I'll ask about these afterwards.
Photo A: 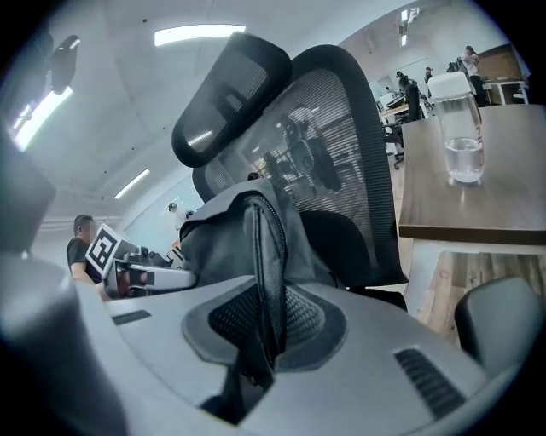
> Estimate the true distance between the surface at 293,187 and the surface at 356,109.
approx. 177 mm
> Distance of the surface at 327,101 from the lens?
approx. 159 mm
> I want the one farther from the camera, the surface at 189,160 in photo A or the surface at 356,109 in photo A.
the surface at 189,160 in photo A
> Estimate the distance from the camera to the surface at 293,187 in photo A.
approx. 255 mm
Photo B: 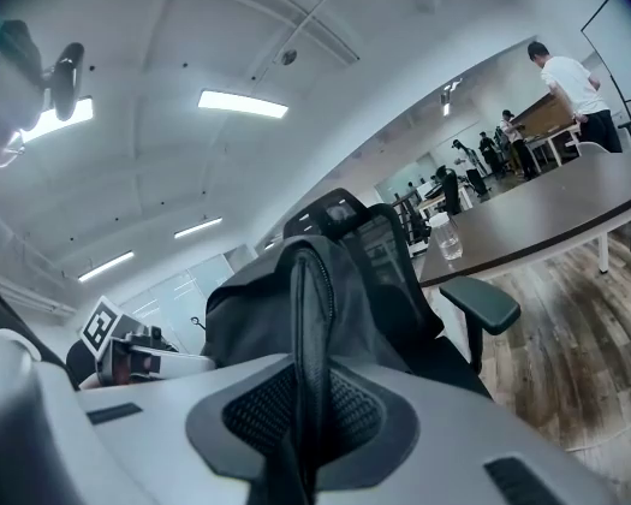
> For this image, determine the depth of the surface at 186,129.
approx. 2299 mm
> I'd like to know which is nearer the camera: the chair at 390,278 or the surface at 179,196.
the chair at 390,278
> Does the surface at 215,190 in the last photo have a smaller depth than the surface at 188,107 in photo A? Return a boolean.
false
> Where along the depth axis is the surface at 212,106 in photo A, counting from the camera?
approx. 235 mm
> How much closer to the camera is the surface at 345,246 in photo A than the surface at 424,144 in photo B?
3401 mm
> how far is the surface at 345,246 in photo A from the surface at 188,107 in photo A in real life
approx. 524 mm
